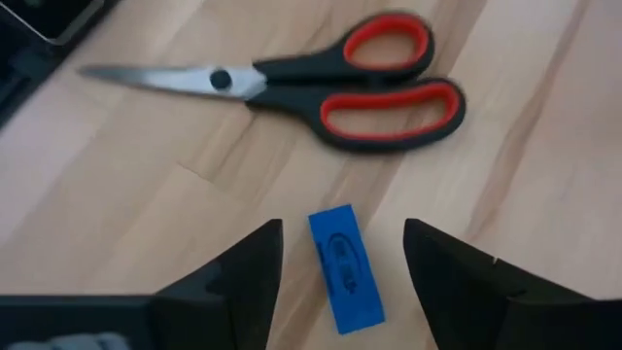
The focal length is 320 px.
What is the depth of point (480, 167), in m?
0.14
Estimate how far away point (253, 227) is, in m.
0.14
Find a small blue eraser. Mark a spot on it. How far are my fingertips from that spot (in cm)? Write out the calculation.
Where the fingertips would meet: pixel (343, 230), depth ≈ 10.9 cm
Small blue eraser: pixel (347, 269), depth ≈ 12.7 cm
Forward = object depth - fingertip depth = 12.7 - 10.9 = 1.8 cm
Right of the fingertips ≈ 0.4 cm
Down from the fingertips ≈ 1.9 cm
Distance = √(forward² + right² + down²) = √(1.8² + 0.4² + 1.9²) = 2.6 cm
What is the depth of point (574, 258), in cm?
13.0
